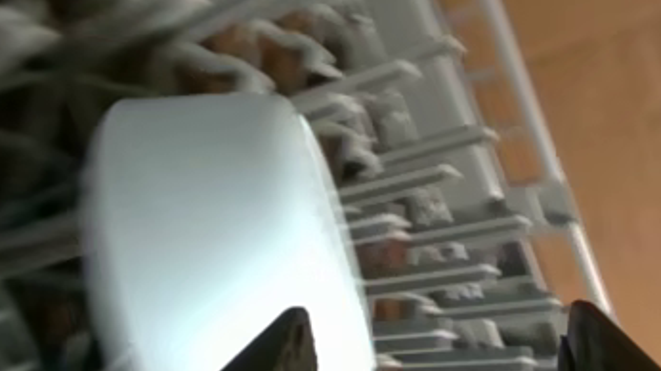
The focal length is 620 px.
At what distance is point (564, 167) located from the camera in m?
0.515

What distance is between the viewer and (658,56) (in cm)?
43.5

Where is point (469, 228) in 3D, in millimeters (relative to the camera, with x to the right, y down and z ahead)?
(91, 28, 400)

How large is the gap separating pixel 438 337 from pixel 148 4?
9.57 inches

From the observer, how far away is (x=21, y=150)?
0.232 metres

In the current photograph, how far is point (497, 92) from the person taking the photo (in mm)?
378

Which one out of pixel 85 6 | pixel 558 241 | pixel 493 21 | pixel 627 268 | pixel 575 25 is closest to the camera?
pixel 85 6

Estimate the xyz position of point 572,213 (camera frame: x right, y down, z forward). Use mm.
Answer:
(159, 19, 392)

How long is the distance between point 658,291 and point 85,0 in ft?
1.627

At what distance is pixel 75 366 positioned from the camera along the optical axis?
0.773ft

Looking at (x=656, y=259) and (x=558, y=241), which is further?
(x=656, y=259)

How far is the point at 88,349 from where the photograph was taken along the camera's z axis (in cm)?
24.0

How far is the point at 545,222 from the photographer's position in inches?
15.73

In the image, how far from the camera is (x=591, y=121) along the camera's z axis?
485mm

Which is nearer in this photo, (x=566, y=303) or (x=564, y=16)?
(x=566, y=303)

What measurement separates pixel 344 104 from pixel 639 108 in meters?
0.257

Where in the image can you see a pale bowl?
(213, 249)

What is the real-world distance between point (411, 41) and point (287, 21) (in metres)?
0.085
